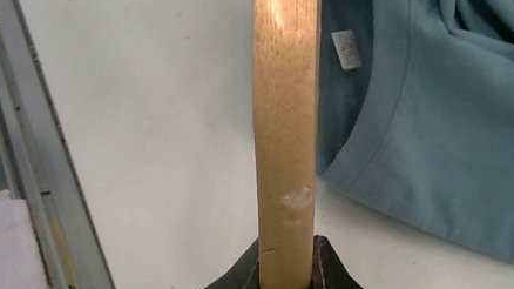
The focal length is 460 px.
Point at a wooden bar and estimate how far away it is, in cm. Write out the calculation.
Position in the image: (286, 83)
Edges: (257, 187), (315, 189)
Span in the image = √((315 − 257)² + (189 − 187)²) = 58 px
Physical span ≈ 1.1 cm
Depth = focal length × physical span / span in the image = 460 × 1.1 / 58 = 8.7 cm
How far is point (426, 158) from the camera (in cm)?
31.1
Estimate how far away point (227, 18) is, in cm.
44.7
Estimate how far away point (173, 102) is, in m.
0.402
